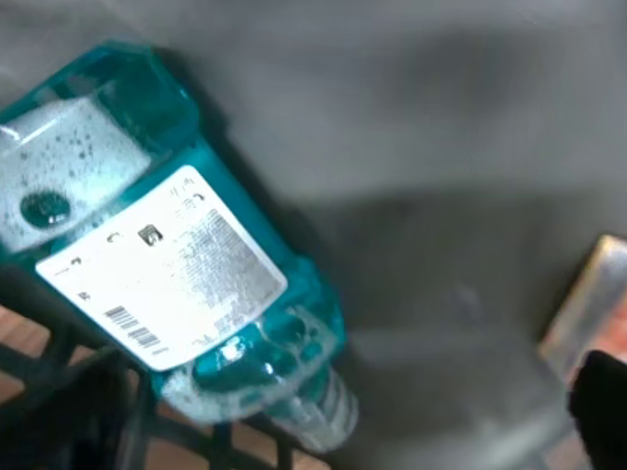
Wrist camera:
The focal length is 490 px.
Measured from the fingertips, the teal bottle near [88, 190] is 9 centimeters away.
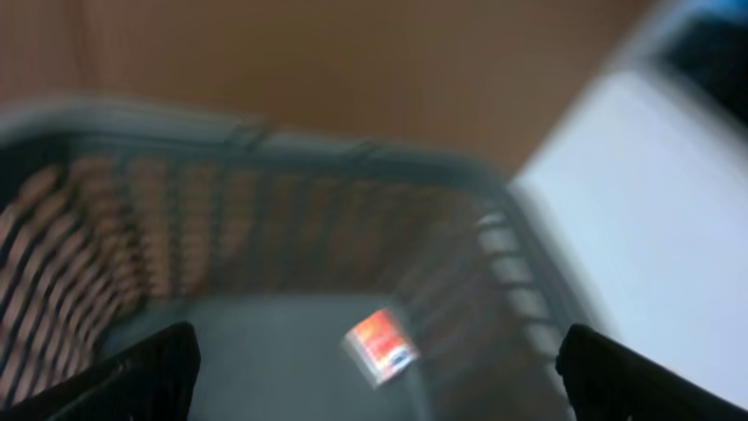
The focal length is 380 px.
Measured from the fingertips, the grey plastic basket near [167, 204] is 29 centimeters away.
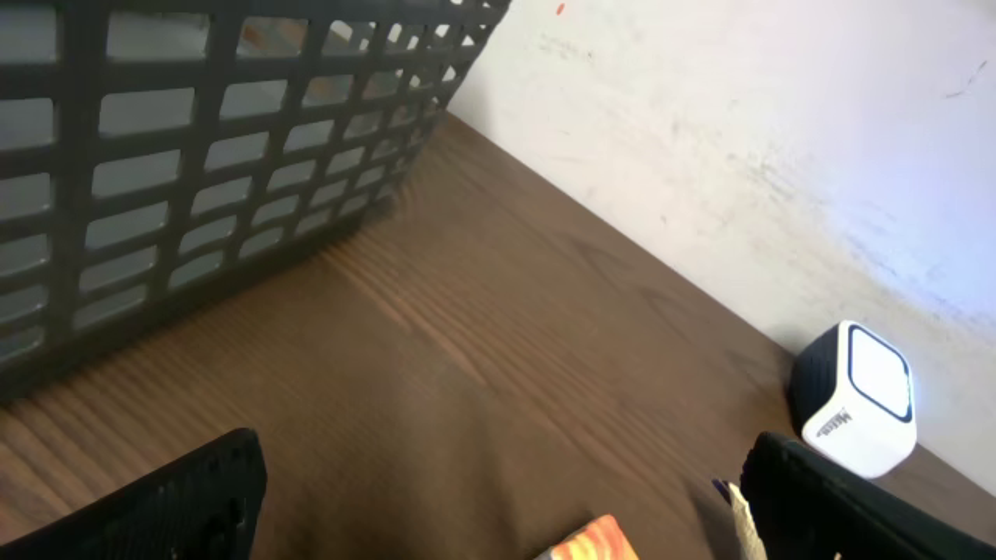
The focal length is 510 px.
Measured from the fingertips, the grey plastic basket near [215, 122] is 14 centimeters away.
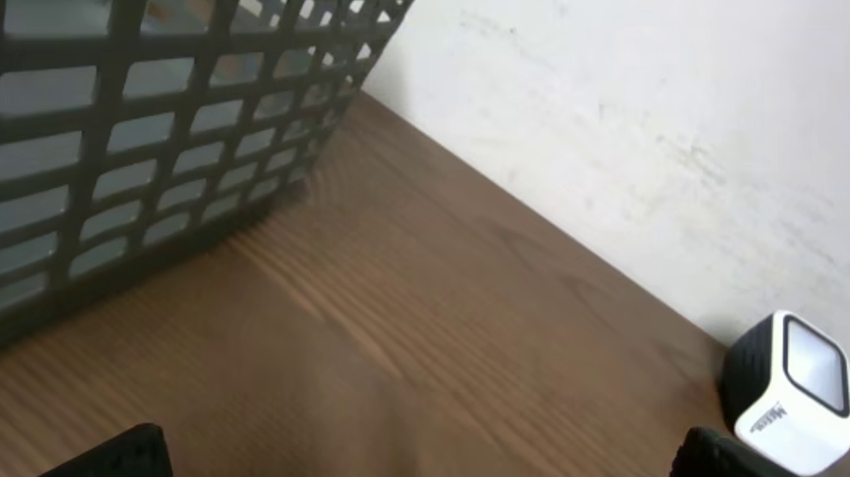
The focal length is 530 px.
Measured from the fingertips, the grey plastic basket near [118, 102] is 14 centimeters away.
